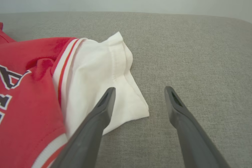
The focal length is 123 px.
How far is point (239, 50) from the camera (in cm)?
21.7
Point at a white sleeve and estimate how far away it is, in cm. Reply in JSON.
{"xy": [104, 72], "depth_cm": 13.9}
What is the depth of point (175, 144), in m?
0.122
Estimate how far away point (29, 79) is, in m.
0.123
